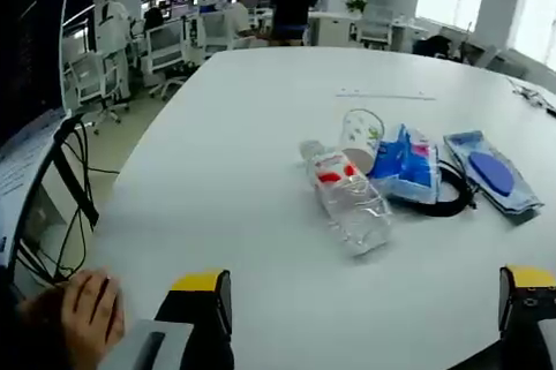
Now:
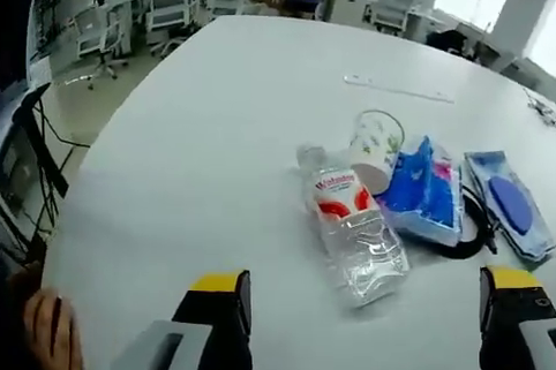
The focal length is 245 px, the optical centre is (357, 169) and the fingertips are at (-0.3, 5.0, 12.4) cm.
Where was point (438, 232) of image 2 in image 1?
[418, 192]
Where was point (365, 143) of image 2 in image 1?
[350, 134]
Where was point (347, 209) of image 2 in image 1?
[339, 176]
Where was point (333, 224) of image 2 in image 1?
[331, 190]
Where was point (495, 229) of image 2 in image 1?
[475, 192]
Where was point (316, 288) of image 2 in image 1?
[321, 245]
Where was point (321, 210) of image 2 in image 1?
[320, 181]
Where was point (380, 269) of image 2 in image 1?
[373, 225]
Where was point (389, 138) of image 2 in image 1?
[369, 128]
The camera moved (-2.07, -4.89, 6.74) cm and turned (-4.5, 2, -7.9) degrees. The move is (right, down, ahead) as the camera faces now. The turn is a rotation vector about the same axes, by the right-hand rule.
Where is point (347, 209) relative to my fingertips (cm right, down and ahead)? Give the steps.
Same point in image 1: (339, 176)
Lens distortion: small
With the camera's turn undone = (339, 176) rotated by (4.5, -2, 7.9) degrees = (331, 154)
Parallax in y = 154 - 209 = -55 px
Pixels from centre = 154 - 169 = -15 px
Depth = (focal length * move down - pixels from centre * move ahead) / parallax = (245 * (-4.89) - (-15) * 6.74) / (-55) = (-1198.05 - (-101.1)) / (-55) = -1096.95 / (-55) = 19.9 cm
Right of the camera = (x - centre x) * depth / focal length = (347 - 357) * 19.9 / 245 = -0.8 cm
Down from the camera = (y - centre y) * depth / focal length = (209 - 169) * 19.9 / 245 = 3.2 cm
From the fingertips = (right, down, depth) - fingertips = (-0.8, 3.2, 19.9) - (-0.3, 5.0, 12.4) = (-0.5, -1.8, 7.5) cm
If I closed now, would that point be between the fingertips? no
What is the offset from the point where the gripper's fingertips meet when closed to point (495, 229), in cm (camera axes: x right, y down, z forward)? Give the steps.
Same point in image 1: (475, 192)
Lens distortion: too large to triangulate
Depth by eye ~ 28.2 cm
Right of the camera ~ 18.3 cm
Down from the camera ~ 8.1 cm
From the fingertips = (right, down, depth) - fingertips = (18.3, 8.1, 28.2) - (-0.3, 5.0, 12.4) = (18.6, 3.1, 15.8) cm
If I closed now, would that point be between the fingertips? no
